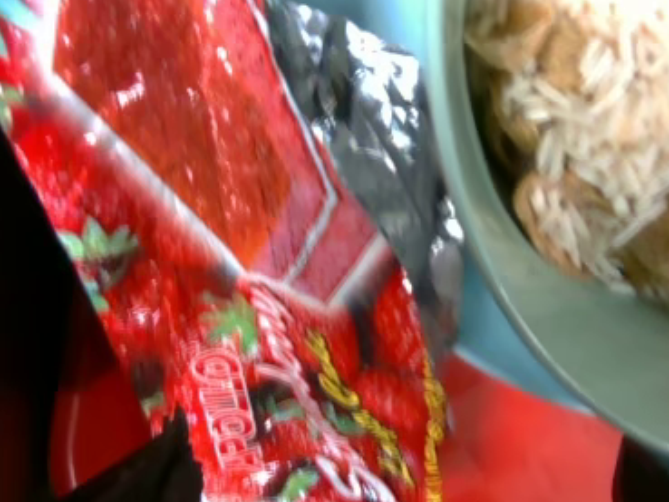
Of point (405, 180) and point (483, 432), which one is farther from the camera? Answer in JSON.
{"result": "point (483, 432)"}

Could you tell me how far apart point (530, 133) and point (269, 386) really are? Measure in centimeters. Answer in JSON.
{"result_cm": 6.1}

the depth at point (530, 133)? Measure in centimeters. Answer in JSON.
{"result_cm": 8.3}

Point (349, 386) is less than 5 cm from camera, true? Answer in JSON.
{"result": false}

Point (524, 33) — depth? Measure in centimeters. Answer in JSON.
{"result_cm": 8.2}

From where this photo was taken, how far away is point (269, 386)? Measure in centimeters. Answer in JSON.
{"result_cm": 10.4}

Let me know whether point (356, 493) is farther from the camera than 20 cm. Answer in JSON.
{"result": false}

